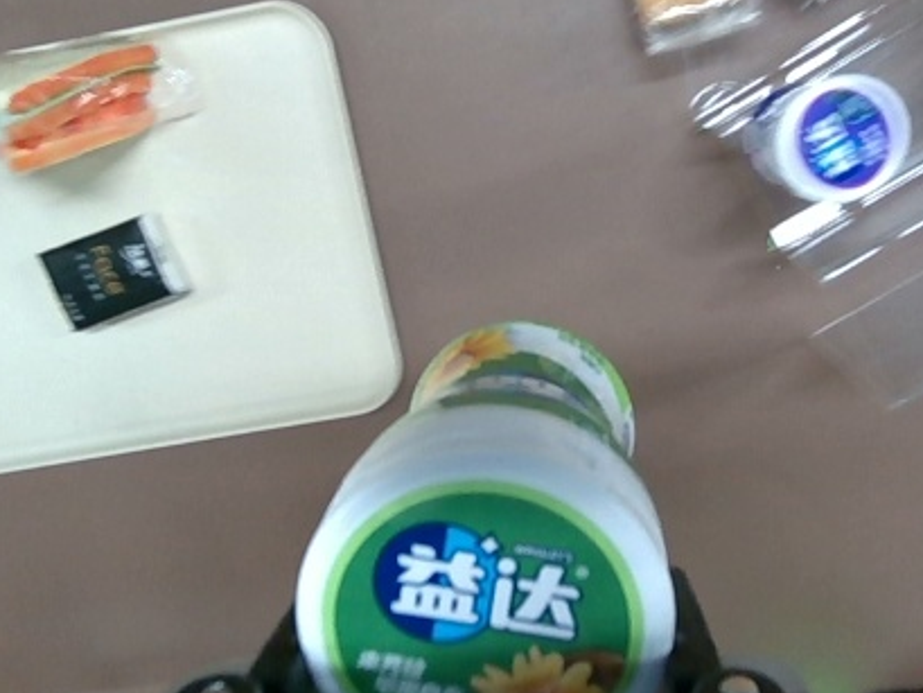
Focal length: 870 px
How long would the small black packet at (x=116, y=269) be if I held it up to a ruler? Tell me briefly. Somewhere around 7.3 cm.
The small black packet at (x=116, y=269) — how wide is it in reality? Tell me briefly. Probably around 5.2 cm.
